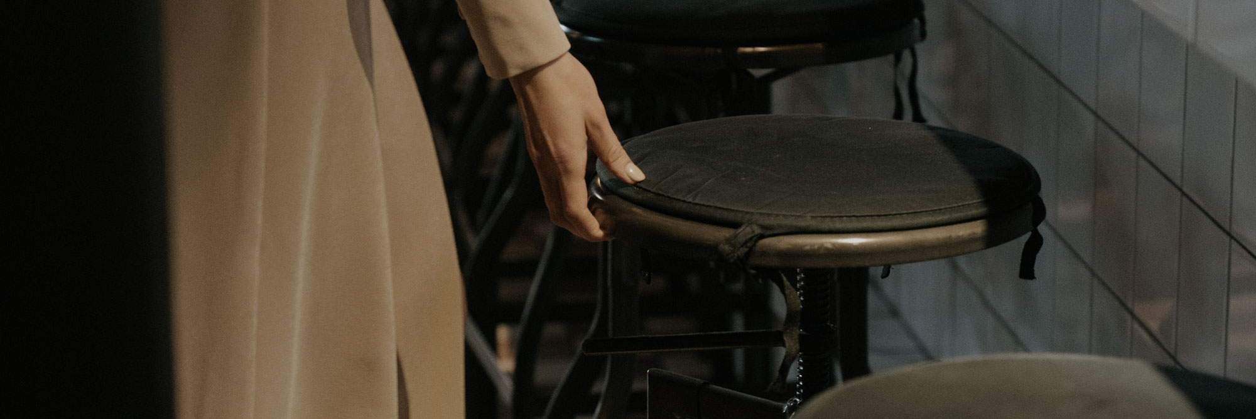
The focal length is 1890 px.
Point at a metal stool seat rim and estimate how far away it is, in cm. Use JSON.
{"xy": [811, 244], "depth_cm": 143.1}
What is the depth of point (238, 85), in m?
1.456
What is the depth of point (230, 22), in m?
1.451
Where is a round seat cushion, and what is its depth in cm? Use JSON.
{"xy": [824, 176], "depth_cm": 150.6}
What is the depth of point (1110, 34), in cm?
214.3
